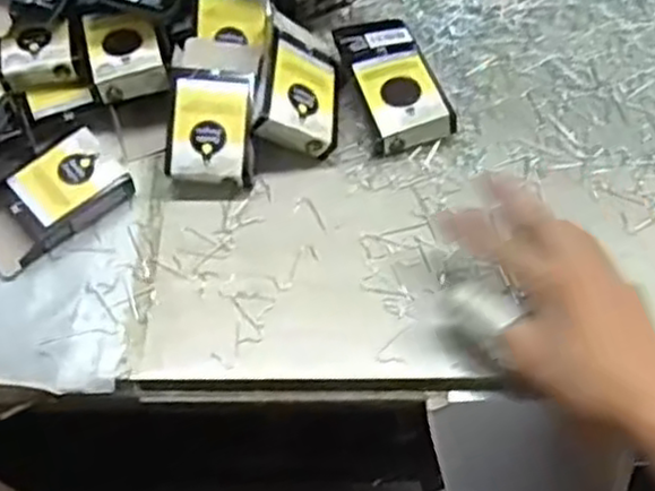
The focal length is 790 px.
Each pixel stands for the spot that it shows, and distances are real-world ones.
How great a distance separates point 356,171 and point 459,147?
0.070 metres

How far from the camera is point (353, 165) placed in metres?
0.522

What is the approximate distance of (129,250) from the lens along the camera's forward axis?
0.496m

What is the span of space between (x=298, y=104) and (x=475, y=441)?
0.770ft

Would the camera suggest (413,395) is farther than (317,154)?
No

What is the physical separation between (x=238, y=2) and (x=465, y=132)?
0.582 ft

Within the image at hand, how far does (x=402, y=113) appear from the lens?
0.513 m

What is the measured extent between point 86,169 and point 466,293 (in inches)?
9.82

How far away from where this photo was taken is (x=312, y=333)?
1.520ft

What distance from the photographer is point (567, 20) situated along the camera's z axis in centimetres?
58.4

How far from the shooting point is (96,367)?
0.453m

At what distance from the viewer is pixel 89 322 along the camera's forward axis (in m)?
0.468

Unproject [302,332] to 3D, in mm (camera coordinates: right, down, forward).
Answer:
(-15, 52, 464)

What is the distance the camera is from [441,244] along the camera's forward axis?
1.605ft

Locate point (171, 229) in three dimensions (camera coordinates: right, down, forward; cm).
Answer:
(-10.1, -0.9, 50.6)

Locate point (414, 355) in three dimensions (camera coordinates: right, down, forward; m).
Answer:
(0.049, 0.064, 0.451)

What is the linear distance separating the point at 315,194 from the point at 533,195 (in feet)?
0.445

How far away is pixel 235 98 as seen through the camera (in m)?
0.515

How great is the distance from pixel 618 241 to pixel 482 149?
10.3cm
